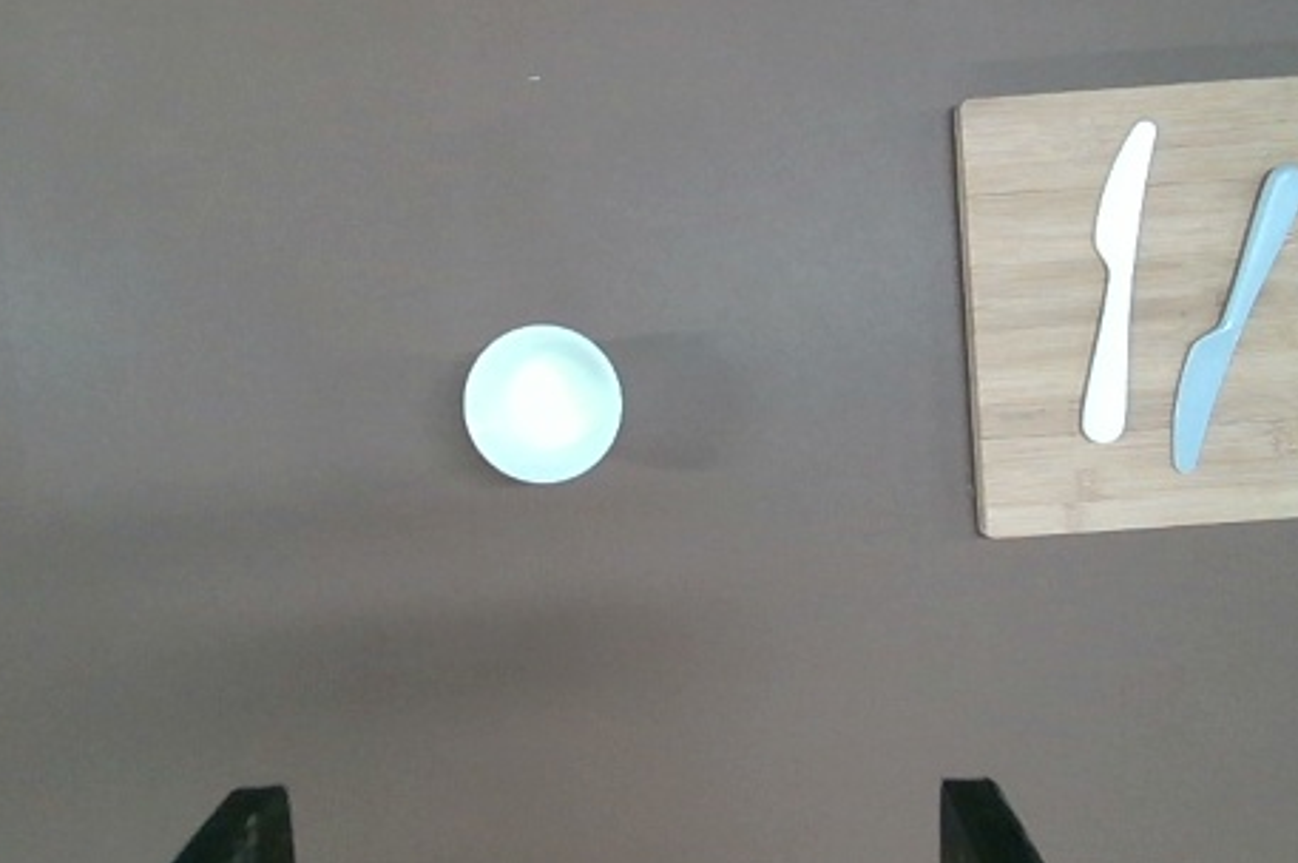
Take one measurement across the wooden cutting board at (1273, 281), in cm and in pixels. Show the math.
True size ≈ 23.6 cm
Opposite edges: (1259, 79), (1290, 515)
Apparent size = √((1290 - 1259)² + (515 - 79)²) = 437 px
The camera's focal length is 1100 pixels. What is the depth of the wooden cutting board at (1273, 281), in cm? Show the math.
Depth = focal length × true size / apparent size = 1100 × 23.6 / 437 = 59.4 cm
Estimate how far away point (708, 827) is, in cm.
62.2
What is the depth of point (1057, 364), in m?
0.593
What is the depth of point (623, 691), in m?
0.618
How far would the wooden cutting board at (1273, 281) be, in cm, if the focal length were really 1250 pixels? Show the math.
Depth = focal length × true size / apparent size = 1250 × 23.6 / 437 = 67.5 cm
